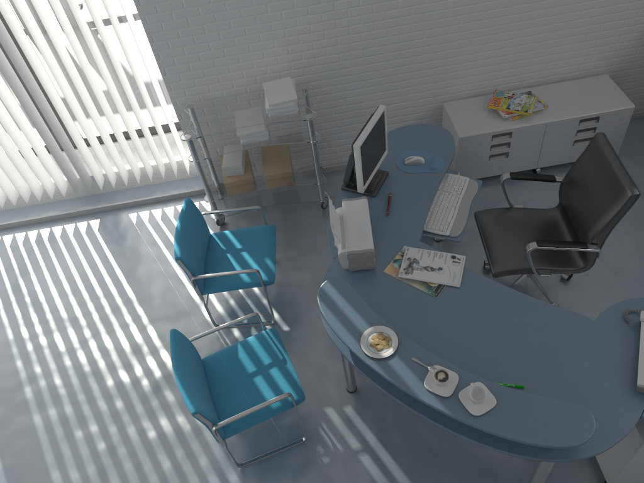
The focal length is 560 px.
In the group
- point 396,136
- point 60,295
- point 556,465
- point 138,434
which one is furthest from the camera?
point 60,295

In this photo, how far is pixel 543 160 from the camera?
4103 mm

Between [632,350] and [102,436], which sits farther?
[102,436]

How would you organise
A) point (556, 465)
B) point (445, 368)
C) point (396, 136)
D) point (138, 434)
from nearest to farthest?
point (445, 368)
point (556, 465)
point (138, 434)
point (396, 136)

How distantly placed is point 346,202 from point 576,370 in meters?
1.34

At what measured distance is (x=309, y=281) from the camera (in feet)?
12.4

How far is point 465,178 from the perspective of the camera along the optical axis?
323cm

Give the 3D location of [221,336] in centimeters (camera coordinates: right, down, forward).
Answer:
(-64, 60, 356)

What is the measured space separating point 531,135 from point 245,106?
1993mm

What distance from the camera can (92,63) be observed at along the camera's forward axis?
4225 mm

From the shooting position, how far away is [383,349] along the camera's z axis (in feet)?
7.66

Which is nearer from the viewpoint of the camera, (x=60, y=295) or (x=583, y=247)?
(x=583, y=247)

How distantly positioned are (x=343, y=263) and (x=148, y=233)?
6.78ft

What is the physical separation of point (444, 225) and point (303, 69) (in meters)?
1.58

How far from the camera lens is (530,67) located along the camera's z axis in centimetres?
405

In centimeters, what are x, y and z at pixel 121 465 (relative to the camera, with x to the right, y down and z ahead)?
(-111, 124, 307)

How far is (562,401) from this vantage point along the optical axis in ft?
6.89

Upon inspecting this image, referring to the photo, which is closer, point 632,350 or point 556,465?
point 632,350

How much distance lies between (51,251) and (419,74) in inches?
120

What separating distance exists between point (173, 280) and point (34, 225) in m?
1.45

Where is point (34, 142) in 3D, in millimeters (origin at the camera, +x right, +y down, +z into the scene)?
(-2107, -727, 4093)

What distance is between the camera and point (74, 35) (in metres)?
3.62

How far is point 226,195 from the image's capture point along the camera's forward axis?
13.2 feet
